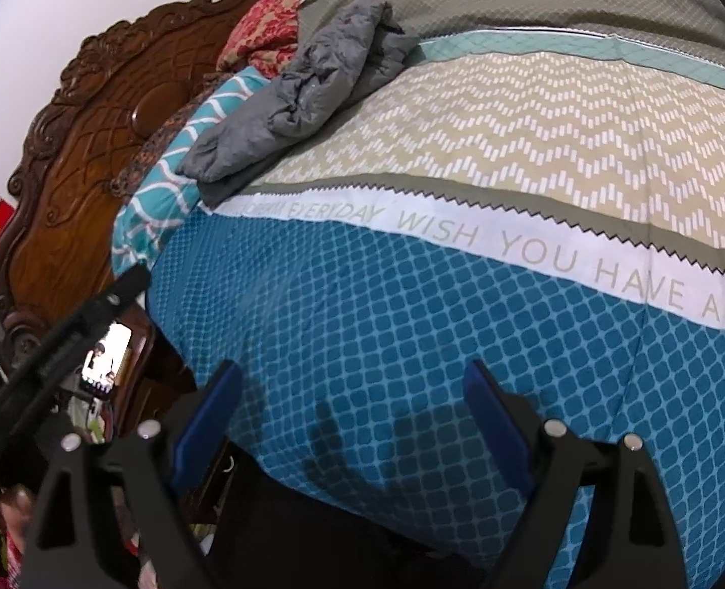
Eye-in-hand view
What's the depth to the point at (201, 193)? Answer in a sentence.
=> Its depth is about 47.6 cm.
What is the depth value of the point at (556, 141)? Tell me briefly.
=> Looks like 21.4 cm.
Need depth of the point at (395, 271) from the camera. Tell me briefly.
=> Roughly 23.5 cm.
Is the point at (364, 122) less than 20 cm from the camera? Return a boolean.
=> False
In terms of distance from the camera, by what margin does the point at (162, 185) exceed the point at (460, 117)? Answer in a sentence.
=> That's about 17.7 cm.
In this picture, how far from the camera is the point at (191, 217)? Answer in a sentence.
=> I'd say 50.7 cm.
Any idea how far the point at (460, 117) is from the point at (201, 193)? Answer in a sentence.
=> They're about 43.4 cm apart.
